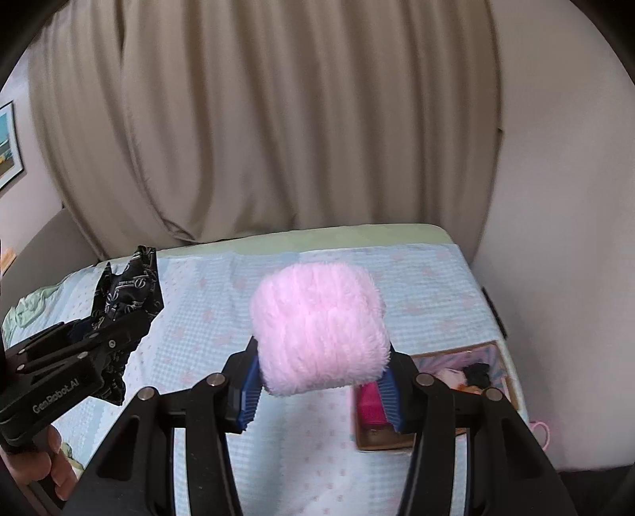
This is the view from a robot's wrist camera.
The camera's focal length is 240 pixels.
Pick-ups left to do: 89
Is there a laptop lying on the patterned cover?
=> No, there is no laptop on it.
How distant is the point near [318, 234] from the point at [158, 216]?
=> My estimate is 67.2cm.
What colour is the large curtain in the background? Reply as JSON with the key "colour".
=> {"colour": "beige"}
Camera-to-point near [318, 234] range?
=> Estimated at 88.2cm.
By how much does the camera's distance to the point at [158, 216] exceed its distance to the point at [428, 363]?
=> The point at [158, 216] sits 41.6cm further back.
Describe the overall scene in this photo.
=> A black gripper with blue pads holds a fluffy pink object above a bed or similar surface covered with light patterned fabric. Beige curtains hang behind it, and an open box of assorted items sits to the right. At the left, a hand is near a second black device holding something wrapped in shiny black material.
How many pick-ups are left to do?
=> 89 pick-ups
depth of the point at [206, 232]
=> The depth is 92.4cm.
